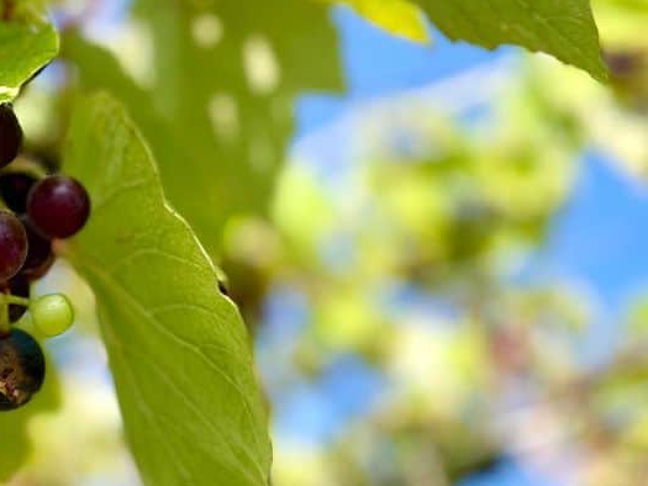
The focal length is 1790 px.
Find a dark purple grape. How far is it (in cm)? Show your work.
Location: (11, 368)
Edge pixels: (4, 334), (20, 406)
Apparent size = sqrt((20 - 4)**2 + (406 - 334)**2) = 74 px
True size ~ 1.5 cm
Depth = focal length * true size / apparent size = 1790 * 1.5 / 74 = 36.3 cm
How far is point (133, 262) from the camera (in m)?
0.368
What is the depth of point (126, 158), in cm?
36.8
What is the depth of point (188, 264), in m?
0.349
